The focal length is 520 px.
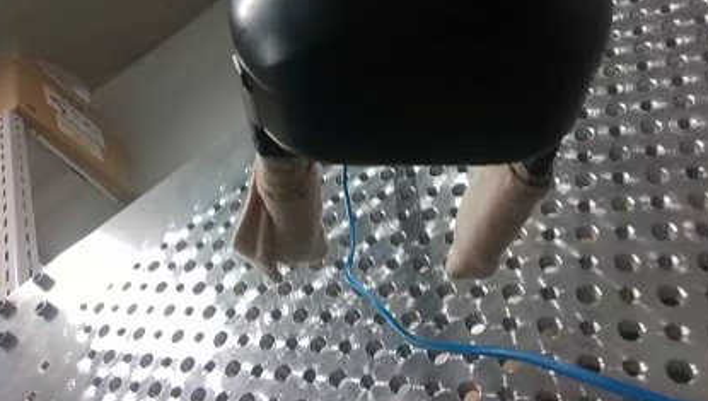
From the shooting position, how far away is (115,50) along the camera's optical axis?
2.27 meters

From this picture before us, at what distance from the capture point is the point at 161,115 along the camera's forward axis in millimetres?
1887

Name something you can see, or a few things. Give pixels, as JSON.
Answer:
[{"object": "blue cable", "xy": [354, 251]}]

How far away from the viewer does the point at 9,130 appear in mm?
1217

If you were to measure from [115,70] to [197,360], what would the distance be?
2.35 metres

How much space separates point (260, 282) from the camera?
27.2 centimetres

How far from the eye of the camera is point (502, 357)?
0.647 feet

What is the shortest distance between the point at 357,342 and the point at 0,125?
1.34m

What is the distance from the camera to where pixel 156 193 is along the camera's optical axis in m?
0.36

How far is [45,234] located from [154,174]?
0.35 m

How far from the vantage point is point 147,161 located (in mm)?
1718

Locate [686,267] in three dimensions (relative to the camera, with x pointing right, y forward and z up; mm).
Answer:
(124, 191, -25)

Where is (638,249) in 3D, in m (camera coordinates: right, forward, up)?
(0.112, 0.202, -0.019)

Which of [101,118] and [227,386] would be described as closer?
[227,386]

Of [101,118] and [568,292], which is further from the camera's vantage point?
[101,118]

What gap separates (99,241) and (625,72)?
0.34 metres

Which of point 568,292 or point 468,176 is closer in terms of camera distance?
point 568,292

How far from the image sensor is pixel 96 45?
7.290 feet
